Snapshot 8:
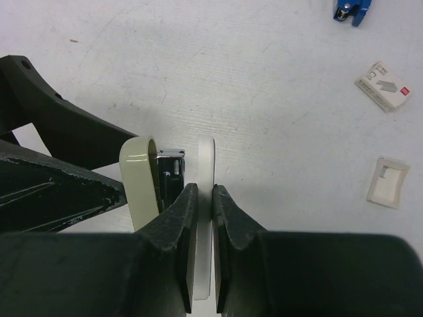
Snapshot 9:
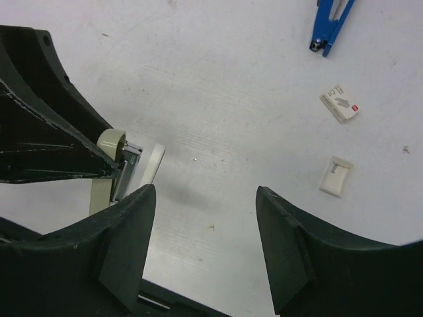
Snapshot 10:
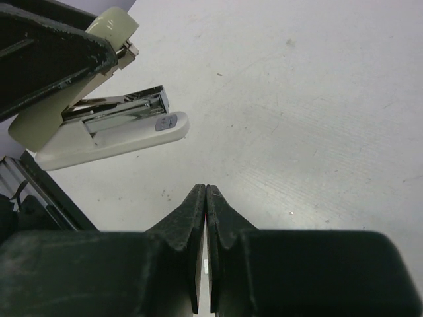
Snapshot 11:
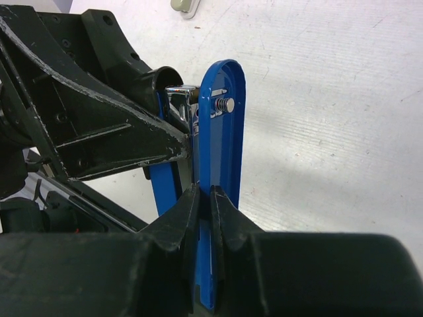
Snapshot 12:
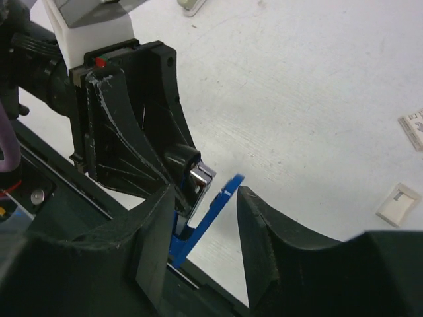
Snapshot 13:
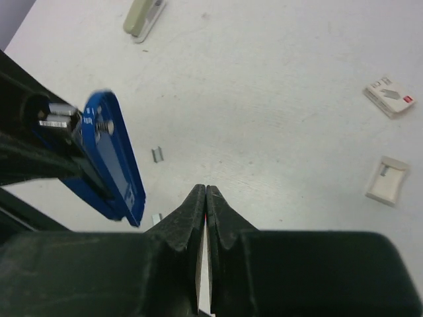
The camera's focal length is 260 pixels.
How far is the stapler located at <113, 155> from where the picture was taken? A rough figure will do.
Around 16cm
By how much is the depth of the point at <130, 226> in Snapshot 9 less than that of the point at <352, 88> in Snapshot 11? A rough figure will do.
22cm
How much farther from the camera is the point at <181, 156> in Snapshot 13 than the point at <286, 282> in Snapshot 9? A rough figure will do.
31cm
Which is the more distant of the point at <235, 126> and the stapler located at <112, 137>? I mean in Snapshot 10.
The point at <235, 126>
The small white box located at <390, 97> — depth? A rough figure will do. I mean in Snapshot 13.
Around 33cm
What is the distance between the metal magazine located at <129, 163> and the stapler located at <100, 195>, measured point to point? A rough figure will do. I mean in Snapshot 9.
Around 3cm
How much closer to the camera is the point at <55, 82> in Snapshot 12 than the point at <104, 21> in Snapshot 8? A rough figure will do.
16cm
